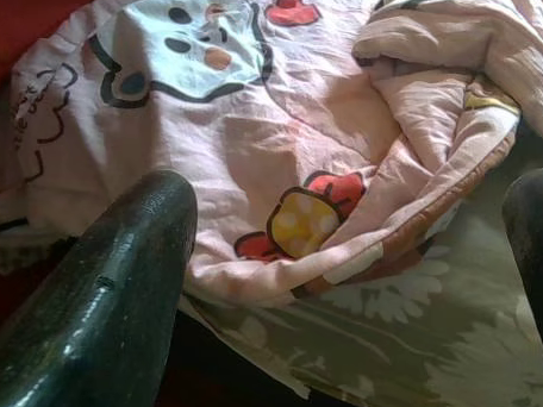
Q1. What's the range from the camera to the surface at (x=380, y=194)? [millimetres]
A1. 336 mm.

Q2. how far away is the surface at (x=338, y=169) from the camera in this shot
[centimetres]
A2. 37 cm.

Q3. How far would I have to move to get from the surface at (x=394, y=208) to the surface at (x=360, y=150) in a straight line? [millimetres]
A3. 75 mm.

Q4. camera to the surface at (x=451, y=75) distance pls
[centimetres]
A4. 38 cm.

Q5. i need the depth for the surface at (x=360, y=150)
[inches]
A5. 15 in.

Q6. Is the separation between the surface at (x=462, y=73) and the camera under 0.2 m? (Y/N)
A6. N.

